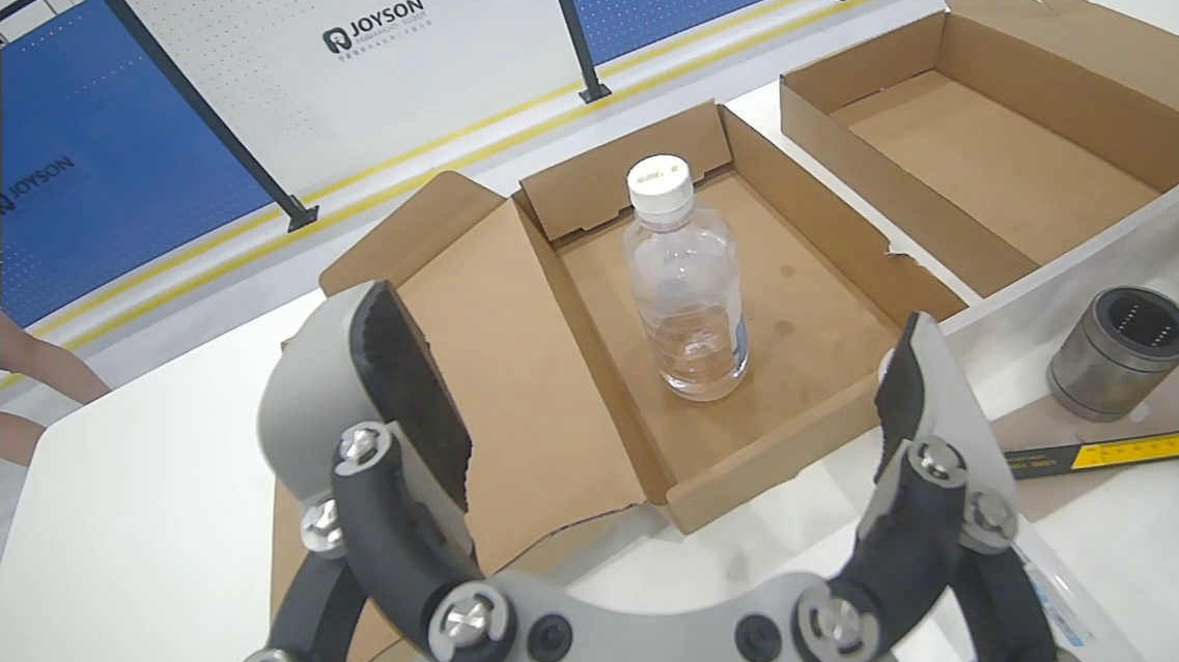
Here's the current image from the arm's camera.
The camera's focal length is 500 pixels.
### Looking at the bottle near [688, 303], how wide is it?
a: 9.3 cm
b: 6.1 cm
b

### What's the distance from my viewpoint to the box near [809, 303]?
a: 39.0 cm
b: 21.3 cm
a

### Estimate how far the bottle near [688, 303] lies from the box near [809, 303] in the physical scene.
a: 23.3 cm
b: 33.8 cm
c: 49.0 cm
d: 16.0 cm
d

